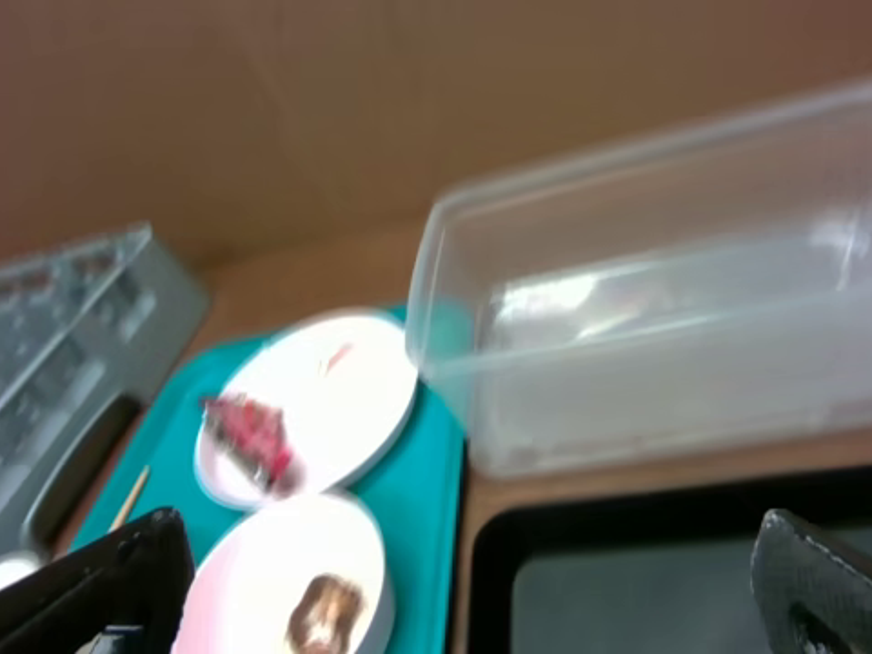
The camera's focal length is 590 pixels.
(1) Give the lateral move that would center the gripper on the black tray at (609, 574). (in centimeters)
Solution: right 7.2 cm
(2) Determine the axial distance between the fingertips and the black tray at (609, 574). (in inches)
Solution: around 6.0 in
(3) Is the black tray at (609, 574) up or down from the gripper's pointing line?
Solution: down
